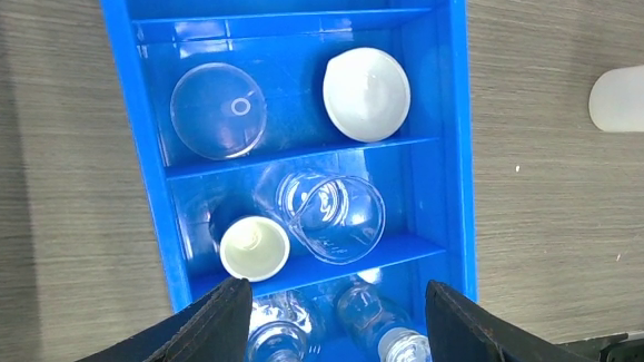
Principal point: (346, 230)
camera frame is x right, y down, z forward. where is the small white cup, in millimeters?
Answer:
-61, 11, 293
